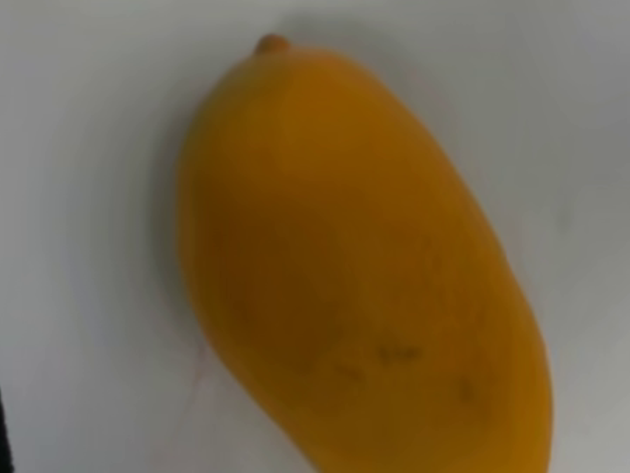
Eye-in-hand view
the camera and the mango seen at (355, 306) less than 10 centimetres apart? no
Could you estimate how much farther the point at (564, 280) is from the camera than the point at (233, 223)? Report lengths in cm. 6.4
please estimate depth for the point at (560, 173)
Report lengths in cm. 23.4
Quick one: depth of the point at (9, 295)? Report lengths in cm. 19.7
Which one is closer up, the point at (497, 150) or the point at (330, 250)? point at (330, 250)
From the mango seen at (355, 306), how far is the point at (330, 250)? Report lengths in cm. 1.2
depth from camera for the point at (14, 37)
Report lengths in cm. 20.1
